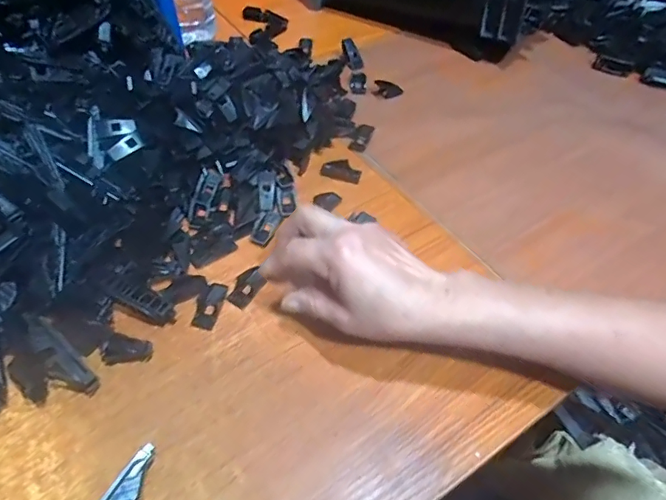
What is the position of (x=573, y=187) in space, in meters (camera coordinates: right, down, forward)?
(0.258, -0.067, 0.515)

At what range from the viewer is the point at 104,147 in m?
0.45

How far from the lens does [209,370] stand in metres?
0.37

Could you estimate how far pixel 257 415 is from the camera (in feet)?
1.14

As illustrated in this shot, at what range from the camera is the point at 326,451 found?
1.091ft

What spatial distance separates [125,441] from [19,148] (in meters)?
0.26

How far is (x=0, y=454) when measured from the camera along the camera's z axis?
12.78 inches

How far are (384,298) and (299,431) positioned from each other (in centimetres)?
11.6

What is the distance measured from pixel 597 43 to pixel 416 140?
0.35 meters

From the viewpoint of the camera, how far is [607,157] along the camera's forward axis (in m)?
0.55

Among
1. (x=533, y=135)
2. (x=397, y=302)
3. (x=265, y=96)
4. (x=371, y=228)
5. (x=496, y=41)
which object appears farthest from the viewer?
(x=496, y=41)

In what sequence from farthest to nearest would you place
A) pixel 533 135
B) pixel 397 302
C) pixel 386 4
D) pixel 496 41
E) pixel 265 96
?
pixel 386 4
pixel 496 41
pixel 533 135
pixel 265 96
pixel 397 302

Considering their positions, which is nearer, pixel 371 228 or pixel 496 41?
pixel 371 228

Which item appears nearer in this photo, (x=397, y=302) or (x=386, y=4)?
(x=397, y=302)

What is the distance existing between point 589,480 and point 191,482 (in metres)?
0.45

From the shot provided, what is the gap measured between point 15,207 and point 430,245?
0.35m

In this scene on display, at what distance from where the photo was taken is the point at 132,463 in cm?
30.8

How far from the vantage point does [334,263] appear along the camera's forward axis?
317mm

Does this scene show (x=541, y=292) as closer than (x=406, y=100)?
Yes

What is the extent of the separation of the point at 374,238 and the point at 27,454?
27.8cm

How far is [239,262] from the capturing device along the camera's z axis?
42.7 cm

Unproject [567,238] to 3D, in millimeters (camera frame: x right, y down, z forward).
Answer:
(233, -12, 476)

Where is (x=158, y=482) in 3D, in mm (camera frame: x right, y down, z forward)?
(-115, 153, 317)
